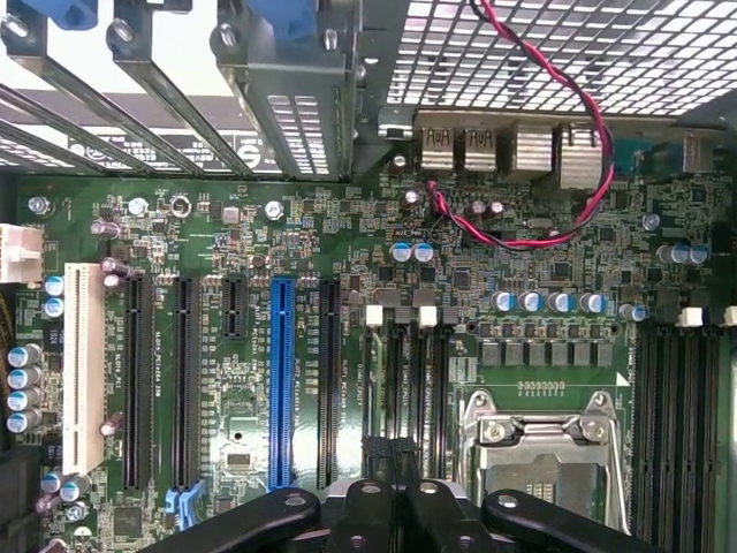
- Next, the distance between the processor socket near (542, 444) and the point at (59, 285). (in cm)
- My estimate is 21.9 cm.
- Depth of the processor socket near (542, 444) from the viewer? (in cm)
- About 20.0 cm from the camera.
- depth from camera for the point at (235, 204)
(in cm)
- 20.0 cm, roughly.
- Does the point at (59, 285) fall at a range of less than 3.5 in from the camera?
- nope
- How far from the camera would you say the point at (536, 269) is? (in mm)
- The depth is 207 mm.
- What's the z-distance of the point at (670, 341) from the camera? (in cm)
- Its depth is about 20.5 cm.
